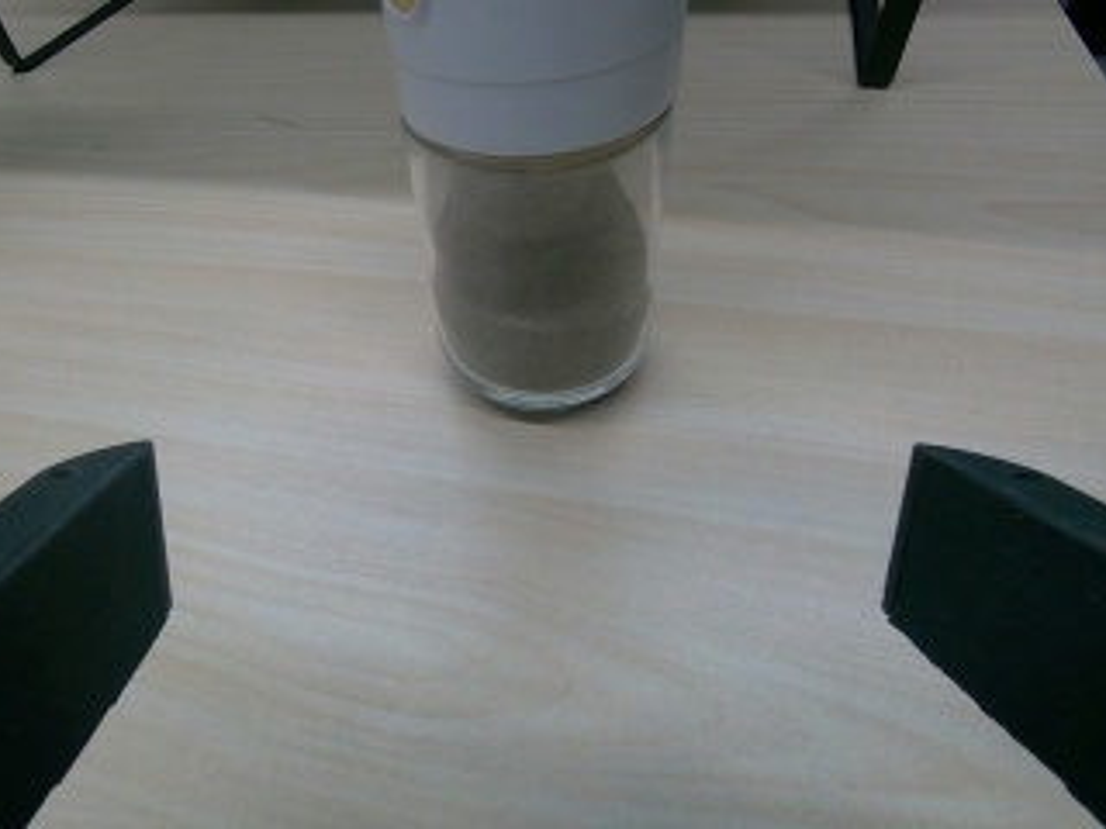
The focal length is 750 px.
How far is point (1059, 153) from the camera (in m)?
0.263
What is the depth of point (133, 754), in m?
0.153
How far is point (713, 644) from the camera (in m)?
0.157
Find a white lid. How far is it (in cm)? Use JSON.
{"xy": [533, 77], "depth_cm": 13.3}
